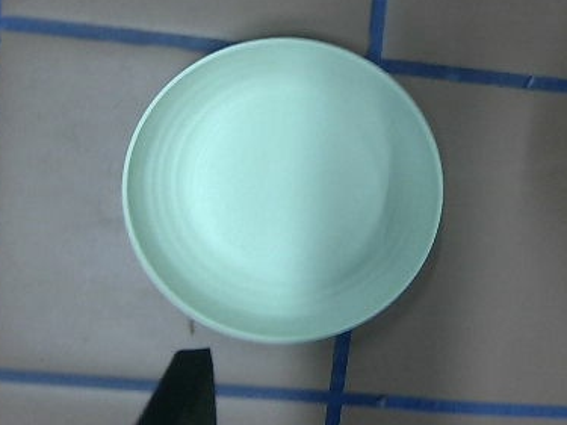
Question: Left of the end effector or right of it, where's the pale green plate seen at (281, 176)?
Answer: Hmm, left.

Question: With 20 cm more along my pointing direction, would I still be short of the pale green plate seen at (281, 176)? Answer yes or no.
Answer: Yes.

